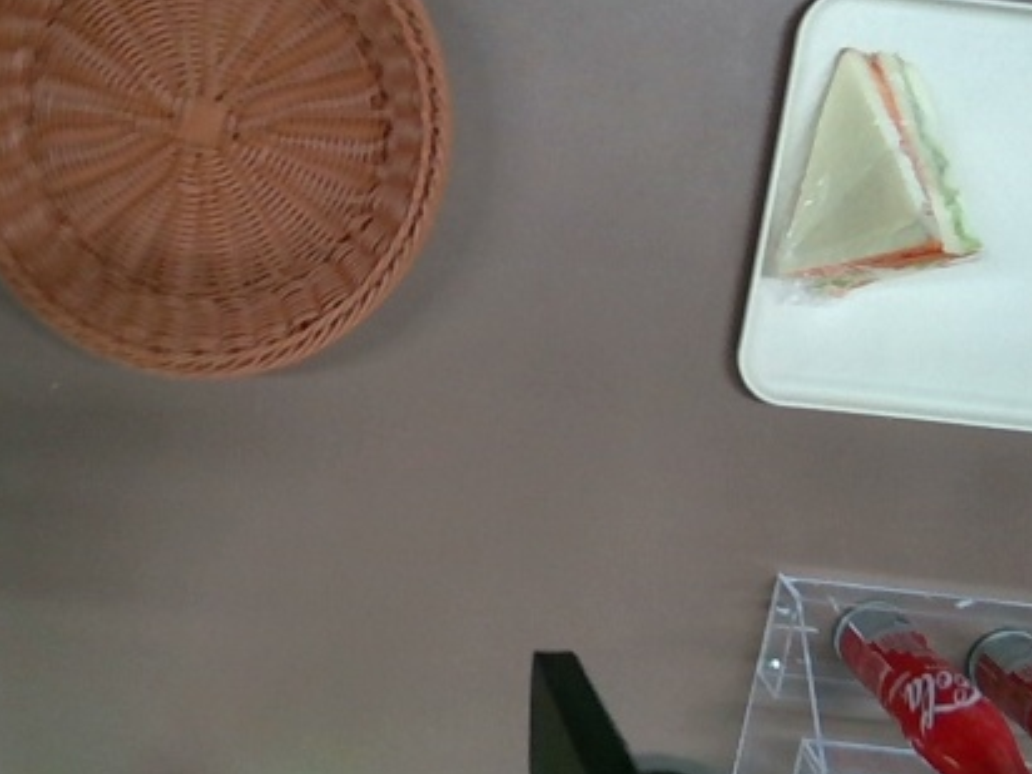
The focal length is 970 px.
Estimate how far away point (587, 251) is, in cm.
61.5
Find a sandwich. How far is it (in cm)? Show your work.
Location: (872, 174)
Edges: (828, 88), (880, 276)
Apparent span = sqrt((880 - 828)**2 + (276 - 88)**2) = 195 px
True span ~ 11.9 cm
Distance from the camera = focal length * true span / apparent span = 970 * 11.9 / 195 = 59.2 cm
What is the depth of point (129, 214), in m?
0.597
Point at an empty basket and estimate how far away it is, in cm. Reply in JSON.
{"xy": [194, 111], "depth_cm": 59.0}
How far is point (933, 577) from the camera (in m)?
0.650
